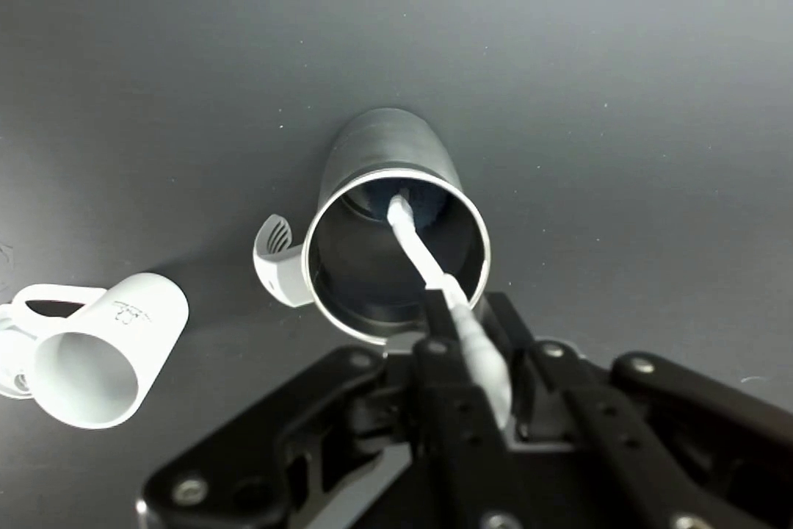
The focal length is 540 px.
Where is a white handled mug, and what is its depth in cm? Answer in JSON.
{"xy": [96, 353], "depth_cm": 44.8}
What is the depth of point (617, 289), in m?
0.49
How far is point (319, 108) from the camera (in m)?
0.44
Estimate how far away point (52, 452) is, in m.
0.57
